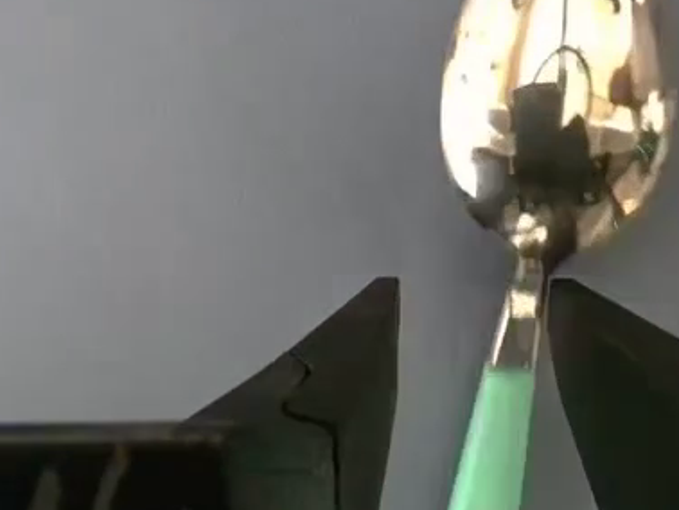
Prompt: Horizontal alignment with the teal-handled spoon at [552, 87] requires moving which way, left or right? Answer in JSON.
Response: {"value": "right"}

